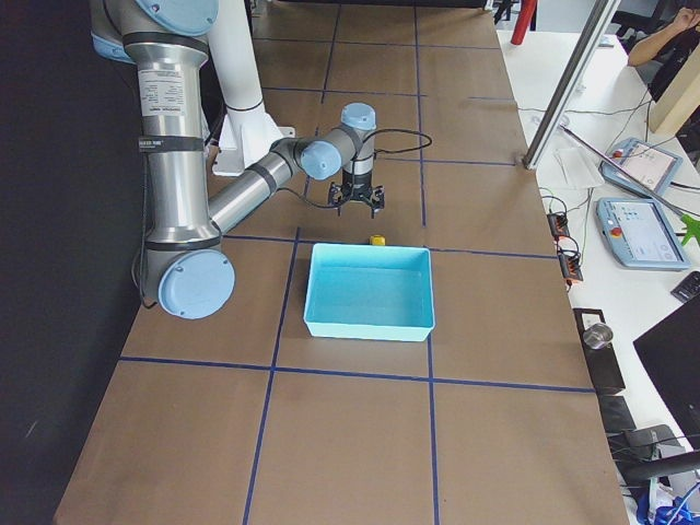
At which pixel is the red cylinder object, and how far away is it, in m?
(524, 16), 2.019 m
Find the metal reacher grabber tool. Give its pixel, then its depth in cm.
(689, 224), 133.3 cm
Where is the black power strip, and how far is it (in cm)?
(571, 271), 127.6 cm
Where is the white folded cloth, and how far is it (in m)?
(573, 166), 1.592 m
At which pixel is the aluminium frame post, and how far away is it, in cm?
(599, 18), 102.1 cm
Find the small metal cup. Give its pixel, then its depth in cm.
(596, 336), 108.2 cm
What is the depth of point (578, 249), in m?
1.30
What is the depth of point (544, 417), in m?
0.96
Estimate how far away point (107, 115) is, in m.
1.03
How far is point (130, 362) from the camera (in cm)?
103.2
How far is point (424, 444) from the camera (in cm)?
92.2
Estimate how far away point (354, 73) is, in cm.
179.7
